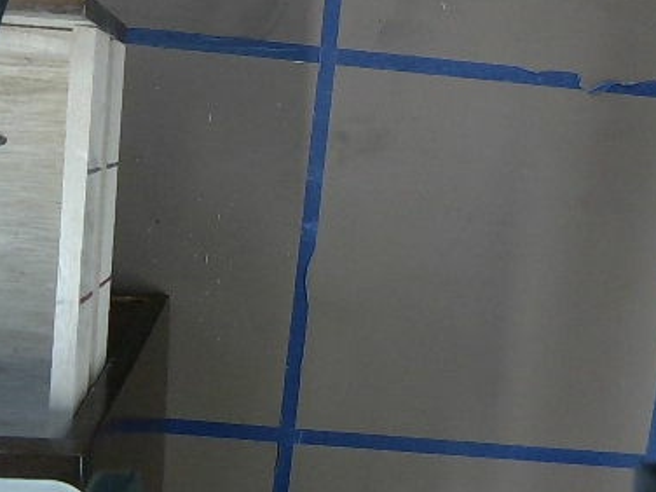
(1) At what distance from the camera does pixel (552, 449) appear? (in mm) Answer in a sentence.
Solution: The estimated depth of pixel (552, 449) from the camera is 531 mm.
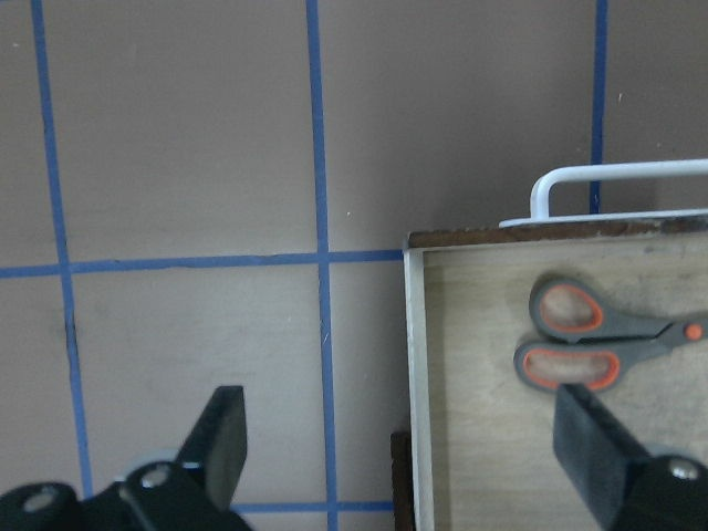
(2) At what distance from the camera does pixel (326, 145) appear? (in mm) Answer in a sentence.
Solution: The estimated depth of pixel (326, 145) from the camera is 449 mm.
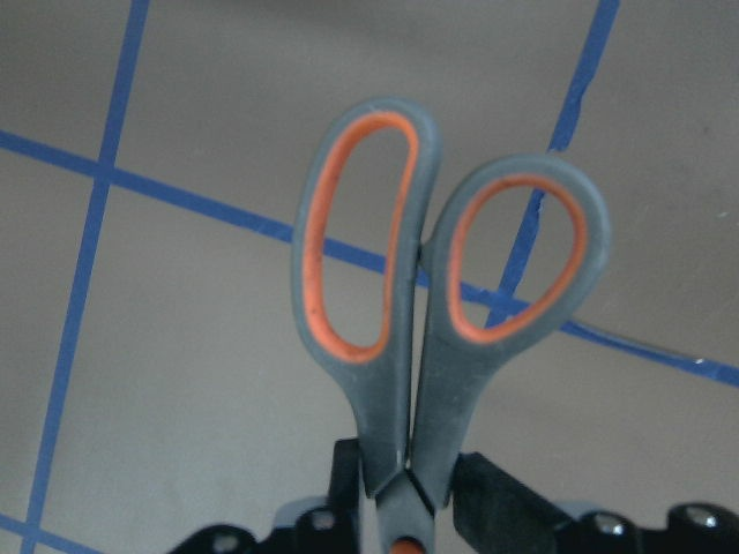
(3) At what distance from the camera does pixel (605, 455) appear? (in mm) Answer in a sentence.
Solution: The estimated depth of pixel (605, 455) from the camera is 295 mm.
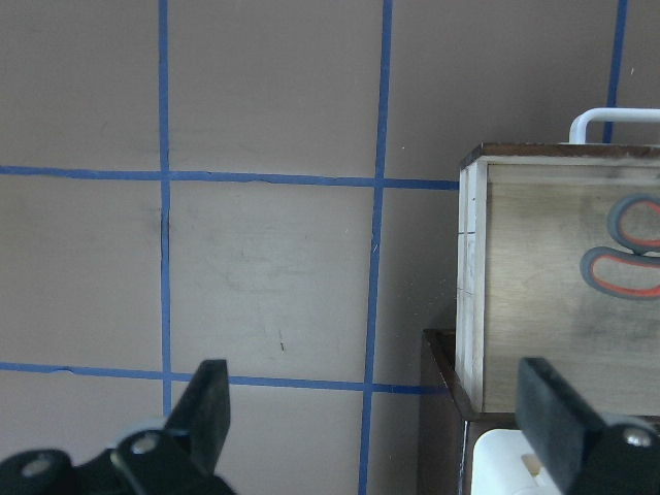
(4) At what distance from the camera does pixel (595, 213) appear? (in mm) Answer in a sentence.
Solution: The estimated depth of pixel (595, 213) from the camera is 414 mm.
